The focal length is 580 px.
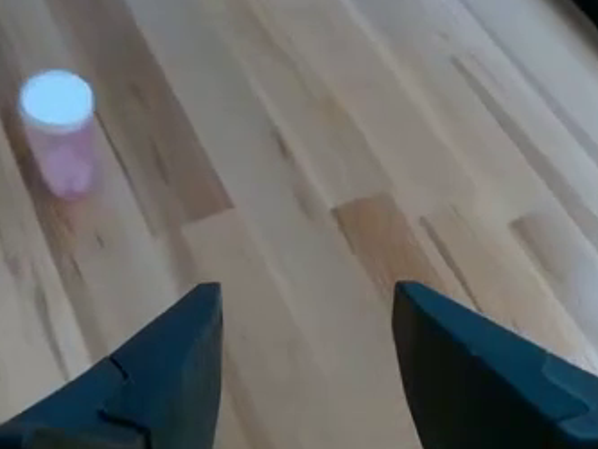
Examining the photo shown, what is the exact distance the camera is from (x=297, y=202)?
299mm

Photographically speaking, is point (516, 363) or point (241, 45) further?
point (241, 45)

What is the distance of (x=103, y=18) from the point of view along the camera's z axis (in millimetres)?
322

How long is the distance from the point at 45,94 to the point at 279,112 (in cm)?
13.8

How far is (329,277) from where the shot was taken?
284 mm

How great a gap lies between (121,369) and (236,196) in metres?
0.223

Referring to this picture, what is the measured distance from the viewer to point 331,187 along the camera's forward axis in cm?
30.8

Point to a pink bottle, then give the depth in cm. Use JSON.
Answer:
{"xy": [58, 130], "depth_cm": 21.6}

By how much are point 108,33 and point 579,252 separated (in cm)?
29.0

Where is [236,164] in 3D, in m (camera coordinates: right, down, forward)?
(-0.033, -0.031, 0.300)

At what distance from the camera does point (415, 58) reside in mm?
372

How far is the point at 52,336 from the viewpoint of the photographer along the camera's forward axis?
23.7 cm

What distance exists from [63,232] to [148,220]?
0.039m

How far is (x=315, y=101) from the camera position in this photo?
1.095 feet

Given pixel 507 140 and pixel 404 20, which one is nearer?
pixel 507 140

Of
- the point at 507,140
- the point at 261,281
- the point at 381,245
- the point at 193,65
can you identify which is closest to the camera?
the point at 261,281

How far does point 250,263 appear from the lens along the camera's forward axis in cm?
27.6

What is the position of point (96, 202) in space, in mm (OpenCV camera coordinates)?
(-96, -11, 269)
